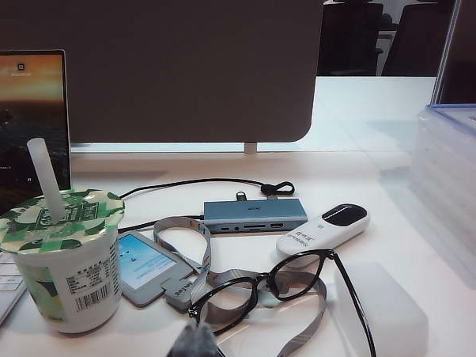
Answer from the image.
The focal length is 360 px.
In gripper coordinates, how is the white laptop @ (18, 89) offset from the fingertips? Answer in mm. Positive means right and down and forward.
(-242, 39, 352)
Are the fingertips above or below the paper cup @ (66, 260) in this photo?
Below
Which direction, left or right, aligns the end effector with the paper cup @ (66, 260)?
left
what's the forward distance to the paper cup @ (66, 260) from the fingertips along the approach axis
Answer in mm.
114
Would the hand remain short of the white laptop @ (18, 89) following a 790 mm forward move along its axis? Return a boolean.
False
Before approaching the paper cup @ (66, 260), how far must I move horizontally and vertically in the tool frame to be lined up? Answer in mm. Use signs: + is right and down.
(-100, 83)
